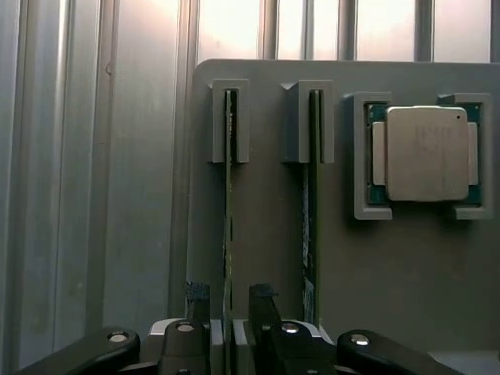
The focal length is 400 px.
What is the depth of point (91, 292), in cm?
18.9
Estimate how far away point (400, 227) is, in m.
0.19
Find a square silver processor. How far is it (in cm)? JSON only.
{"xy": [427, 137], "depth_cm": 17.6}
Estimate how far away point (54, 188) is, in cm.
19.1
